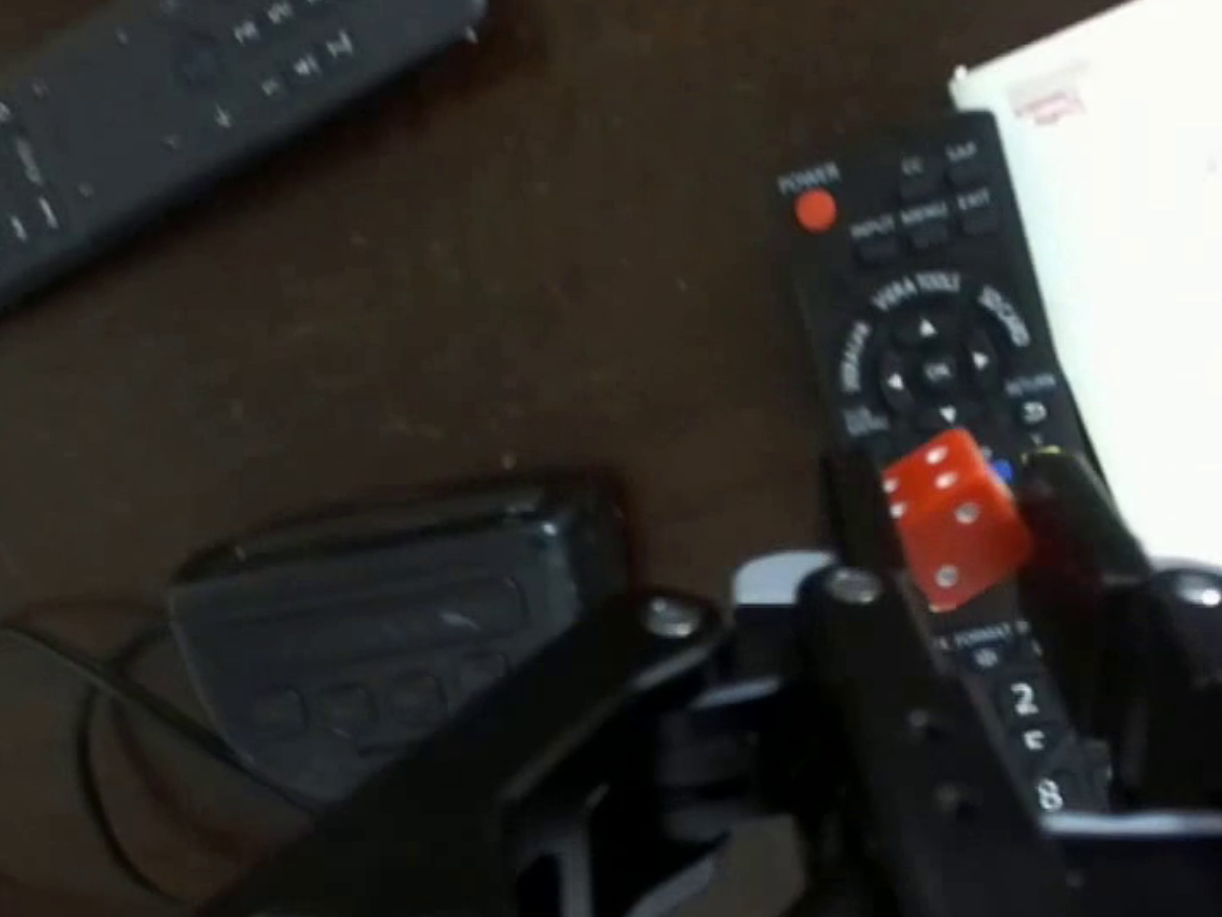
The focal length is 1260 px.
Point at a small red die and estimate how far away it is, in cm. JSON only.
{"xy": [956, 519], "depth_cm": 16.2}
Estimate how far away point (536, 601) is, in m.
0.273
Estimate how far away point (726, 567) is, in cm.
30.6
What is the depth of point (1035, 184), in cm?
28.4
